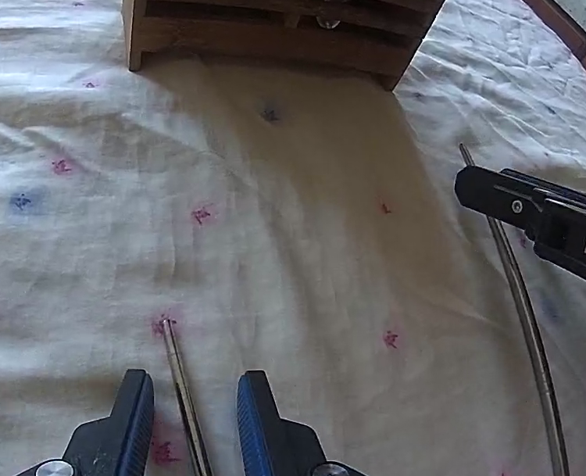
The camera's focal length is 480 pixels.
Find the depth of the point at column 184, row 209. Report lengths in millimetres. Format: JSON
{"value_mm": 156}

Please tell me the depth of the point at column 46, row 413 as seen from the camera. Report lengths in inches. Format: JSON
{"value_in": 4.1}

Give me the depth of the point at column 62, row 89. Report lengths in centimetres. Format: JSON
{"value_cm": 16.8}

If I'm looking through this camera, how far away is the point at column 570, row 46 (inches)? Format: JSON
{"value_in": 20.3}

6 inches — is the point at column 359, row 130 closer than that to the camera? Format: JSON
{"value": false}

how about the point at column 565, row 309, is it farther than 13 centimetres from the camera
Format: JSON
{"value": true}

